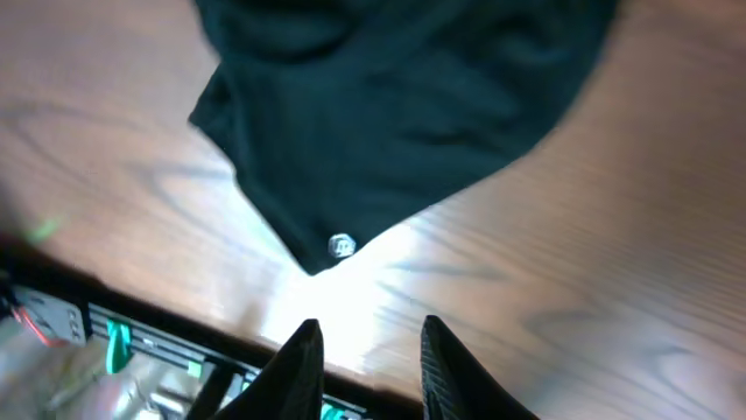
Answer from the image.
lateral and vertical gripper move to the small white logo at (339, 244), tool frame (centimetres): 2.4 left, 7.4 down
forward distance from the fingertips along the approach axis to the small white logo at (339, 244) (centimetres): 18.0
